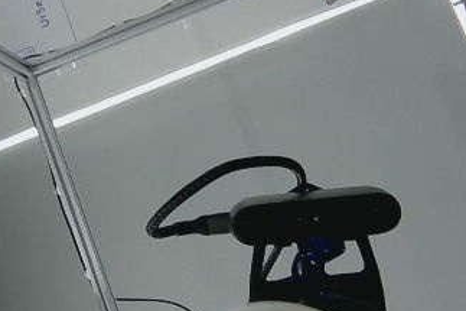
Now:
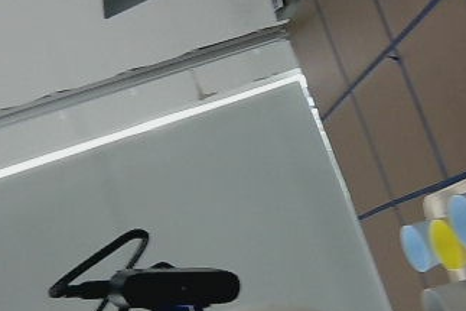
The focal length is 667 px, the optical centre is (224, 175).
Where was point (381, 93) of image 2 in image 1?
out of view
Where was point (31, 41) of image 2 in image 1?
out of view
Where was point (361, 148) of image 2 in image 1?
out of view
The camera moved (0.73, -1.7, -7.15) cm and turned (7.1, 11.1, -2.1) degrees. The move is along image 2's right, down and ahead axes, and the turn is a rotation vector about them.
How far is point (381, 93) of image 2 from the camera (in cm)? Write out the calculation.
Match in image 1: out of view, so can't triangulate
Depth ≈ 105.4 cm
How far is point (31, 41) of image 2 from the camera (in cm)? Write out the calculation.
Match in image 1: out of view, so can't triangulate
Depth ≈ 234.4 cm
